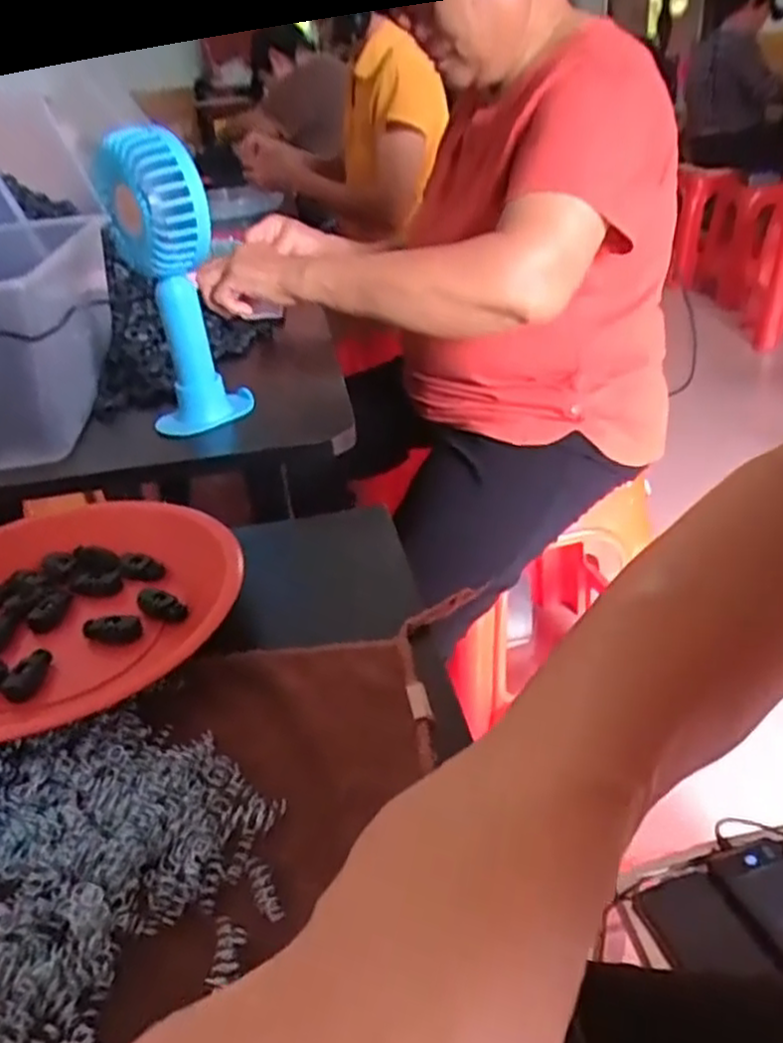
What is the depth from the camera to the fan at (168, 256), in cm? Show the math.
Edges: (132, 127), (211, 430)
Real size parallel to the image plane ≈ 25.1 cm
Size in pixels = √((211 - 132)² + (430 - 127)²) = 313 px
Focal length ≈ 750 px
Depth = focal length × real size / size in pixels = 750 × 25.1 / 313 = 60.1 cm
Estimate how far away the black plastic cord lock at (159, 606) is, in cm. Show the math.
Edges: (137, 599), (188, 614)
Real size parallel to the image plane ≈ 2.9 cm
Size in pixels = √((188 - 137)² + (614 - 599)²) = 53 px
Depth = focal length × real size / size in pixels = 750 × 2.9 / 53 = 41.0 cm
